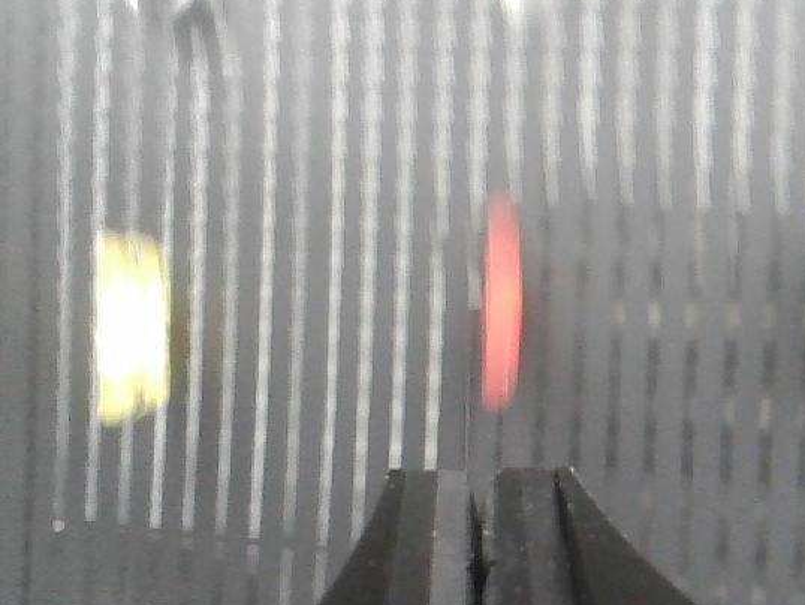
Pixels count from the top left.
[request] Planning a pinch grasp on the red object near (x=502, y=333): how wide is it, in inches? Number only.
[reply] 0.6
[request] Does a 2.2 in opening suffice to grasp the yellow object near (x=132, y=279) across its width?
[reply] Yes
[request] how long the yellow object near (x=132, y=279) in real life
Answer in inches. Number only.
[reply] 3.3
